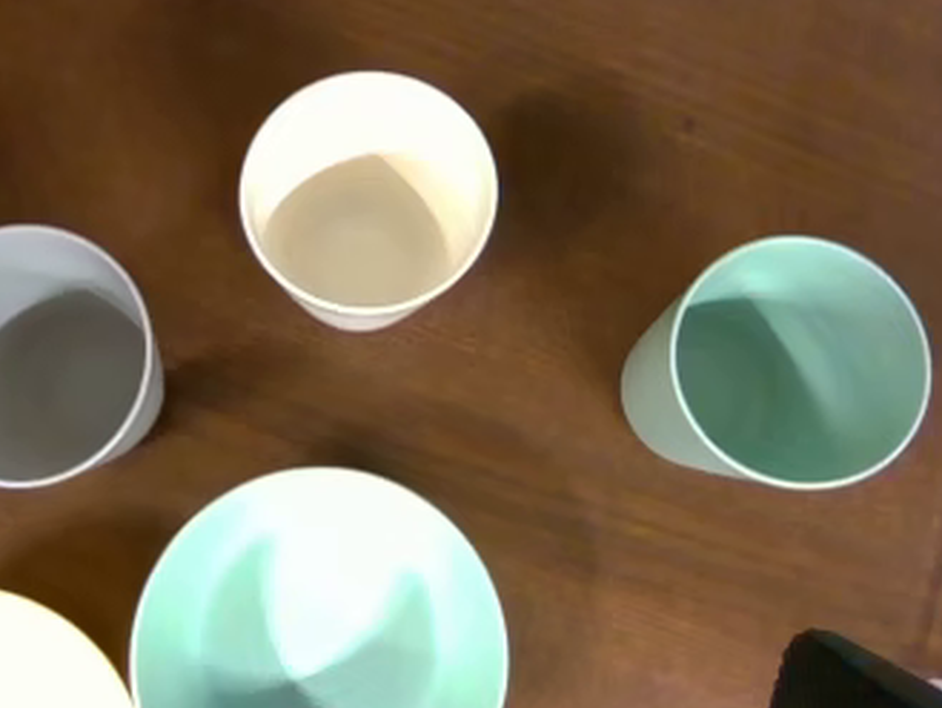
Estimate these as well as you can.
Were the cream cup seen at (367, 199) swapped with the green cup seen at (800, 365), would the cream cup seen at (367, 199) move toward the right side of the frame?
Answer:
yes
To give the green cup seen at (800, 365) more sideways clearance from the cream cup seen at (367, 199), which way should the green cup seen at (800, 365) be slid in the image, right or left?
Answer:
right
Compared with the spot now at the image centre, does the mint bowl seen at (322, 660) slip out of the picture earlier or later when the camera turns left?
Answer:
later
